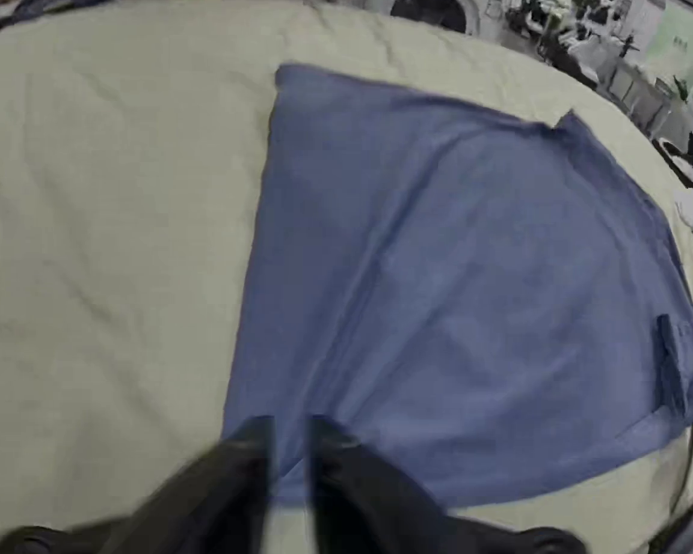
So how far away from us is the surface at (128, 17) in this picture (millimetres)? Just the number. 399
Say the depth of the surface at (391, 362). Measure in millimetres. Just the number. 201
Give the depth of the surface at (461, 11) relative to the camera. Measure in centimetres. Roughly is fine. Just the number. 116
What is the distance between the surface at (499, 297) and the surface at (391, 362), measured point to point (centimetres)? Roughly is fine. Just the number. 11
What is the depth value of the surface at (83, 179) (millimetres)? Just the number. 198
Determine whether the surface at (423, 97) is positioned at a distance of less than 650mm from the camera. yes
